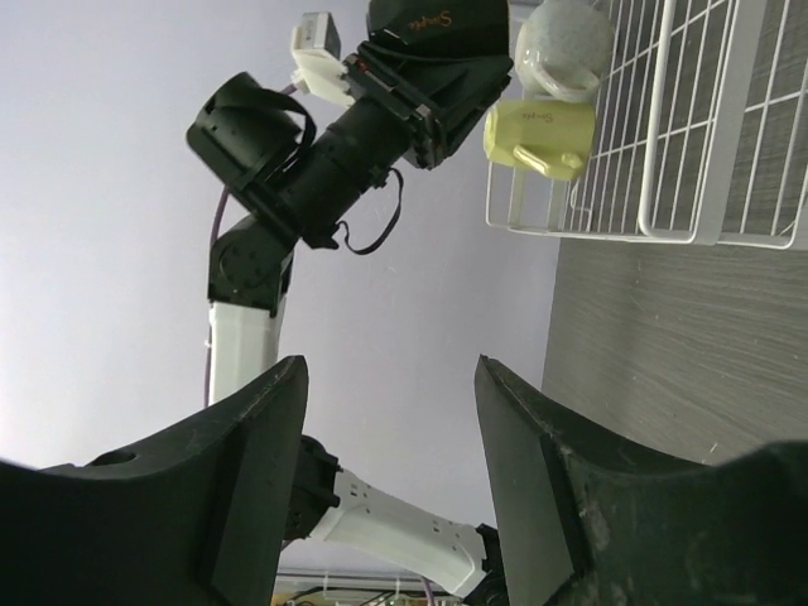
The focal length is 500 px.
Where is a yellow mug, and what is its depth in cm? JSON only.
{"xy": [532, 133], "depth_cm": 55.0}
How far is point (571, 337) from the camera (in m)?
0.69
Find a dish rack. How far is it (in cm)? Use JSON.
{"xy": [691, 126], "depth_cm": 44.1}
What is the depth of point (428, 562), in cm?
53.2
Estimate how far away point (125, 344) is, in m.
0.83
